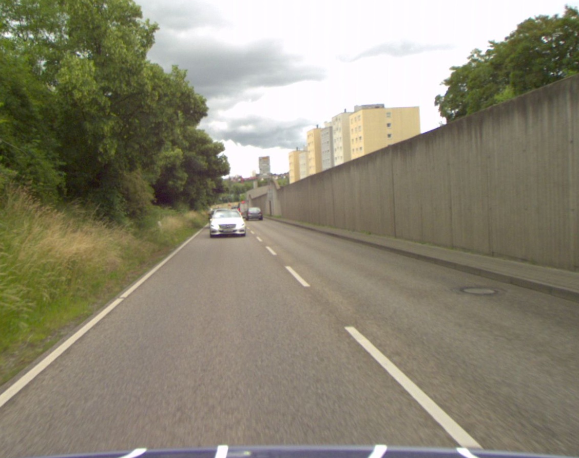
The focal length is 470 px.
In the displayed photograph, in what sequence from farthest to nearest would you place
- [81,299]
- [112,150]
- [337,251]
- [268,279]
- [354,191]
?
[354,191] > [337,251] > [112,150] > [268,279] > [81,299]

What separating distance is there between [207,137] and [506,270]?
28082 mm

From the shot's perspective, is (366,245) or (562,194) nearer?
(562,194)

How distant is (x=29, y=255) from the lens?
7.46 meters

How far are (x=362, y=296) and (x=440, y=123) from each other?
52796mm

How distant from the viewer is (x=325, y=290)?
944 cm

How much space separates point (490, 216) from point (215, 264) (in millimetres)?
7165

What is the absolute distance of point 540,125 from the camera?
9306 millimetres

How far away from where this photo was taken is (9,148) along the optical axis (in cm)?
1058

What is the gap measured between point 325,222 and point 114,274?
18.4m

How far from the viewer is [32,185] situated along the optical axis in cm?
1159

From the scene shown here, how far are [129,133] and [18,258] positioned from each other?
9719 mm

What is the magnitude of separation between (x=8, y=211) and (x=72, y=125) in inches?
270

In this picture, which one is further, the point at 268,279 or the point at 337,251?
the point at 337,251

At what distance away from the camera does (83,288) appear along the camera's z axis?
810cm

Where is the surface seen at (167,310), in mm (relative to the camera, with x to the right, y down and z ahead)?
(-2092, 1350, 7601)

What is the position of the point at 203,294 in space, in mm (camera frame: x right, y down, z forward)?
(-1761, 1271, 9041)

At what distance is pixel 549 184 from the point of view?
9215mm

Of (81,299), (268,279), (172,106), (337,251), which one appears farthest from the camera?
(337,251)

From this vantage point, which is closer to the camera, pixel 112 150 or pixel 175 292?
pixel 175 292

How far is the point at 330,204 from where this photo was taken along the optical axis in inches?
1062

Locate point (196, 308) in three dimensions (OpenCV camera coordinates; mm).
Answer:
(-1644, 1330, 7787)

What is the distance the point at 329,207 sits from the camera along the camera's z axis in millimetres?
27050
